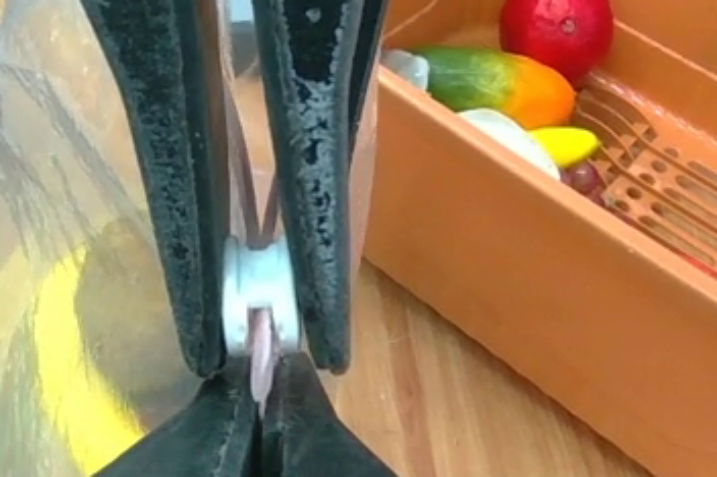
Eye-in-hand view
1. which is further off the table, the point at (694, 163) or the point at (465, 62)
the point at (465, 62)
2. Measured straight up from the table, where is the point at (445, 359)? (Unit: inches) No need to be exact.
about 0 inches
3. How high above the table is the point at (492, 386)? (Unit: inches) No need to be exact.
about 0 inches
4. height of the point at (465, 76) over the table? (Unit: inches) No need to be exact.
about 3 inches
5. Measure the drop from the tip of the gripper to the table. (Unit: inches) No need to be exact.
about 11 inches
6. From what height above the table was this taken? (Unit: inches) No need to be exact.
about 16 inches
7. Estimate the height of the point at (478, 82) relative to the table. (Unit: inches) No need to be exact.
about 3 inches
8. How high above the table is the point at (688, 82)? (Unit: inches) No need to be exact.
about 2 inches
